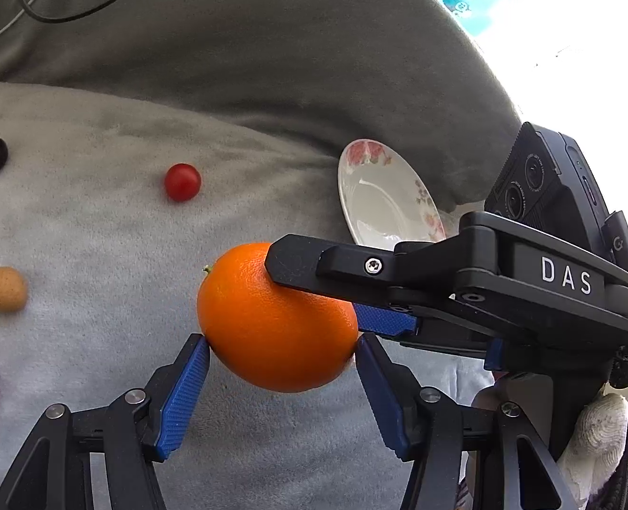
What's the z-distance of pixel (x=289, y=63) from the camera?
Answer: 8.2 in
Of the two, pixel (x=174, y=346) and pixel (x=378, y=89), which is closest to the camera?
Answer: pixel (x=174, y=346)
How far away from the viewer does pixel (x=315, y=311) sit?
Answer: 4.1 in
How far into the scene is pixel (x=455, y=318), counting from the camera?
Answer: 3.1 in
